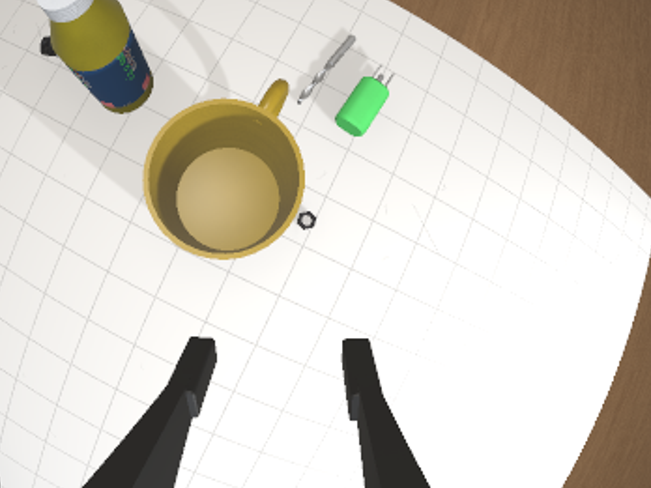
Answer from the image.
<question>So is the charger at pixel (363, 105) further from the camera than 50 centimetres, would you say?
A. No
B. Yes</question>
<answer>A.</answer>
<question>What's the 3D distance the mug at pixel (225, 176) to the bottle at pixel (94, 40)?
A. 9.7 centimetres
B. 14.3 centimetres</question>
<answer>B.</answer>
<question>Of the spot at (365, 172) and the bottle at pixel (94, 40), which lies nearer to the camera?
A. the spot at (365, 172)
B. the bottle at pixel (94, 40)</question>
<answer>B.</answer>
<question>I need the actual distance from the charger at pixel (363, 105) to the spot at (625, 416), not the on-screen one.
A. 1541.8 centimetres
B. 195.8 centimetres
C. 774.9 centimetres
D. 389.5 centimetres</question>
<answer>B.</answer>
